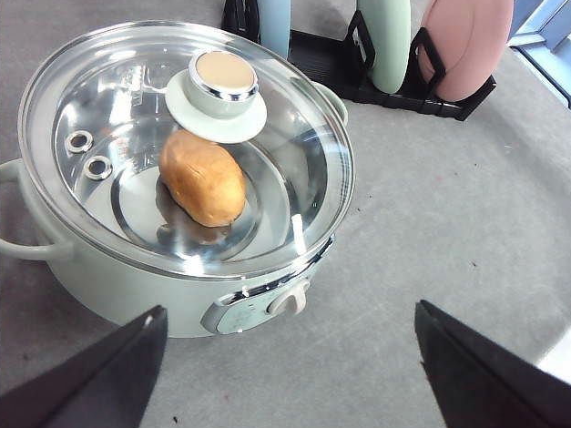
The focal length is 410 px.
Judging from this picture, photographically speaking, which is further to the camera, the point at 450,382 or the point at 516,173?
the point at 516,173

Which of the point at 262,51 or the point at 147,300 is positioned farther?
the point at 262,51

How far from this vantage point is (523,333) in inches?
19.28

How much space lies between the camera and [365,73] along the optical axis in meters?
0.605

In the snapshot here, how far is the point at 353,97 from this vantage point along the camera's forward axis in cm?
62.3

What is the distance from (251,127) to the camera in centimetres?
28.8

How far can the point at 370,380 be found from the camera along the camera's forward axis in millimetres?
400

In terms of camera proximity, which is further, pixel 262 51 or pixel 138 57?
pixel 262 51

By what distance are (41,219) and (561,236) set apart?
2.185 ft

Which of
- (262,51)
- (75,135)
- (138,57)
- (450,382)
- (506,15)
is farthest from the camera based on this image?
(506,15)

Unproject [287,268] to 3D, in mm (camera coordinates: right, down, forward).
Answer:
(1, 38, 286)

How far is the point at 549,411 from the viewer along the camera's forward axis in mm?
71

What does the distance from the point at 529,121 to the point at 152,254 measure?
76.6 centimetres

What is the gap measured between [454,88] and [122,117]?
0.482 m

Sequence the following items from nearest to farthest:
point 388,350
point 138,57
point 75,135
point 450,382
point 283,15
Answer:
point 450,382 → point 75,135 → point 138,57 → point 388,350 → point 283,15

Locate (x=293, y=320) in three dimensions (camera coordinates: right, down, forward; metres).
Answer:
(0.008, 0.105, 0.409)

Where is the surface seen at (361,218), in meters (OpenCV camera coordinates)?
(0.094, 0.005, 0.508)

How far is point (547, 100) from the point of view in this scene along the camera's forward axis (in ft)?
2.739

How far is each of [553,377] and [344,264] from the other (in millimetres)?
383

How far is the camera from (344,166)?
354 mm

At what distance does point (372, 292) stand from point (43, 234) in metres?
0.321

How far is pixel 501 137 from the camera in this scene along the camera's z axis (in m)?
0.707

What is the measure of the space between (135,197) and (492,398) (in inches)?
13.81
